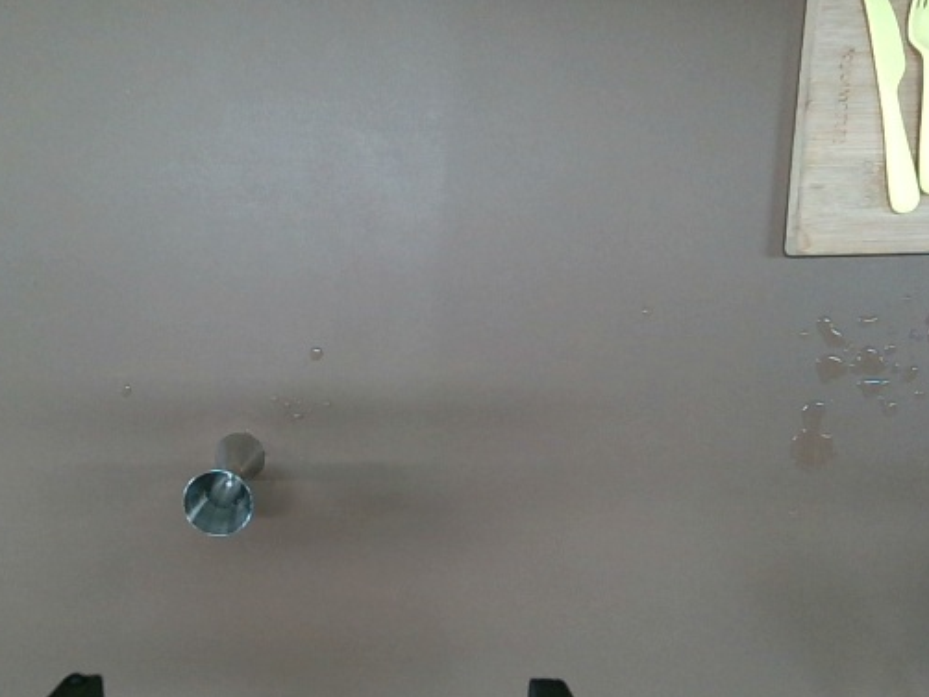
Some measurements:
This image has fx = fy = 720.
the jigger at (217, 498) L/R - Left.
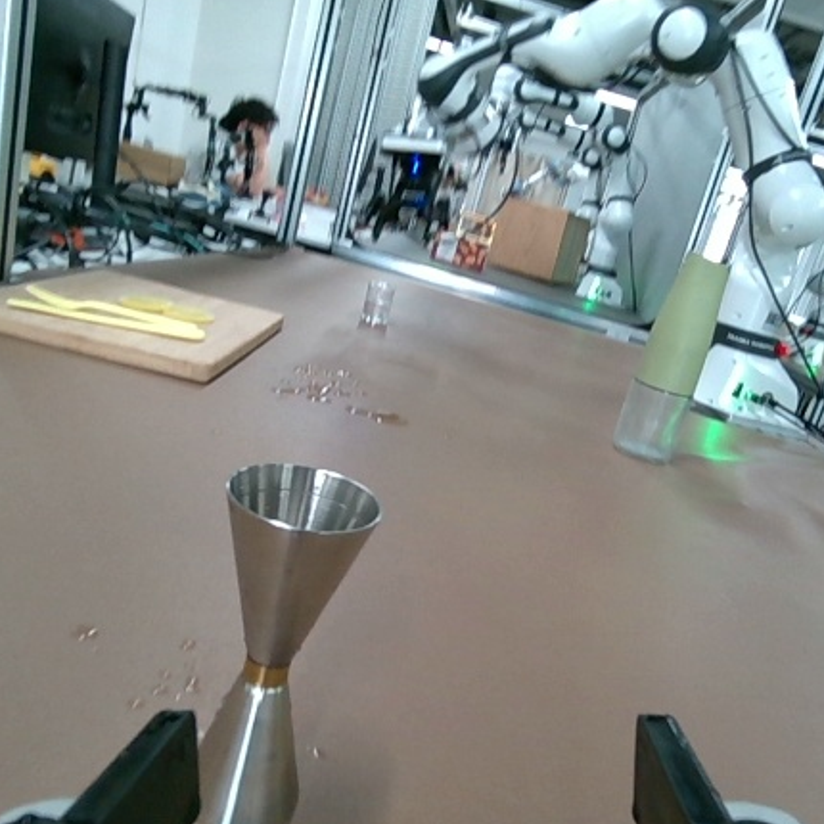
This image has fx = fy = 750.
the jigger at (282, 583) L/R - Left.
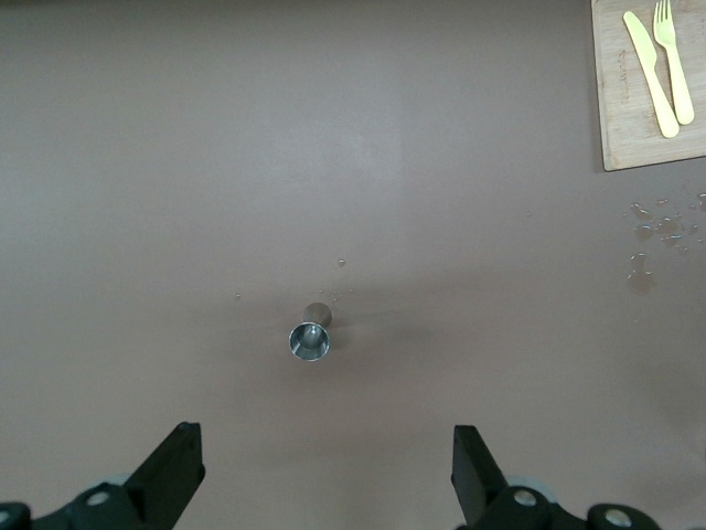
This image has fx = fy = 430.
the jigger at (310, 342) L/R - Left.
